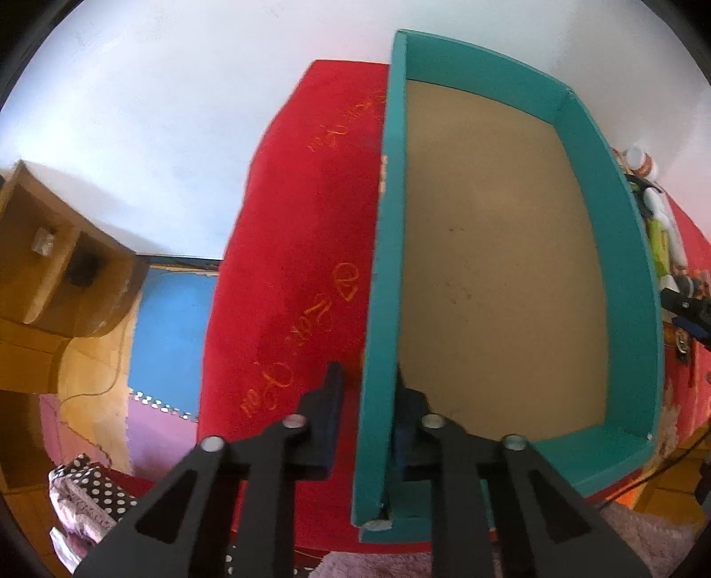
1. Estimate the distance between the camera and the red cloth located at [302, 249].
Measured from the camera, the red cloth located at [302, 249] is 14.8 cm away.
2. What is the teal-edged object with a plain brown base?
It is an open, shallow box or tray.
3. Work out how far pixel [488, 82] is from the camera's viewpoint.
The distance from the camera to pixel [488, 82] is 18.7 cm.
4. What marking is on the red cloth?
Gold cursive-style lettering
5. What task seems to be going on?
The gripper seems to be grasping or handling the side wall of an open box.
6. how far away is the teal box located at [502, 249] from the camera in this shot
In camera coordinates, the teal box located at [502, 249] has a depth of 15.5 cm.
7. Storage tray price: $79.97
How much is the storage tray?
$79.97
